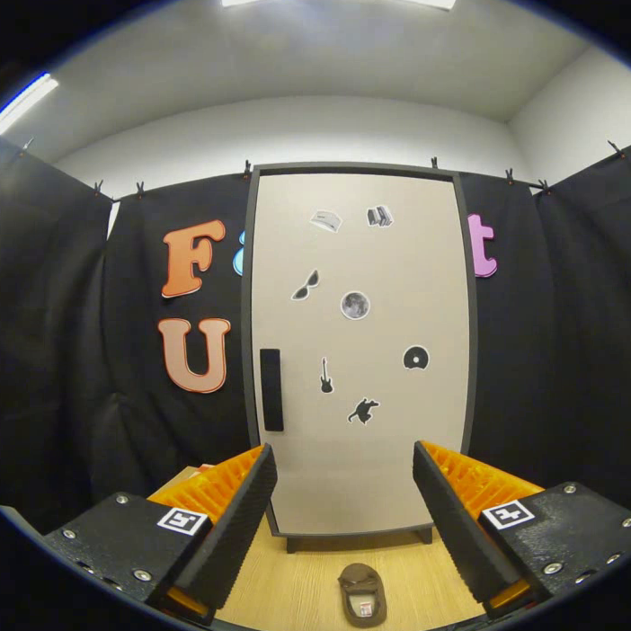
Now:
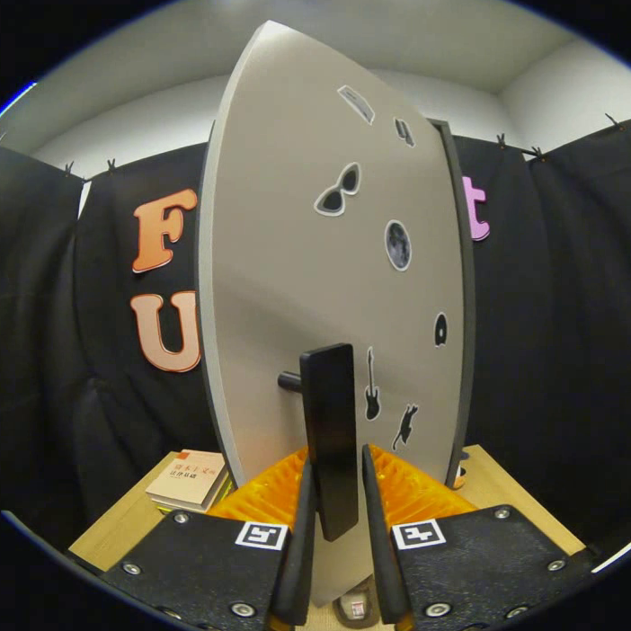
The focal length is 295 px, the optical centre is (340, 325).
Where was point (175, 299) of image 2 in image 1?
[203, 325]
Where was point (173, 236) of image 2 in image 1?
[203, 265]
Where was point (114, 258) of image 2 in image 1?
[143, 281]
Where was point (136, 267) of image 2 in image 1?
[165, 292]
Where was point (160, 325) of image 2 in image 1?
[186, 348]
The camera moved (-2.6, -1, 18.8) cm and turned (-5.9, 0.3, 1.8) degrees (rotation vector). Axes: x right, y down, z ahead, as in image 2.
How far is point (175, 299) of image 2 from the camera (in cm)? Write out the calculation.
Match in image 1: (203, 325)
Lens distortion: too large to triangulate
Estimated depth ~ 74.7 cm
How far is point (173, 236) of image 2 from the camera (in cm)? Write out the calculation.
Match in image 1: (203, 265)
Lens distortion: too large to triangulate
Estimated depth ~ 73.6 cm
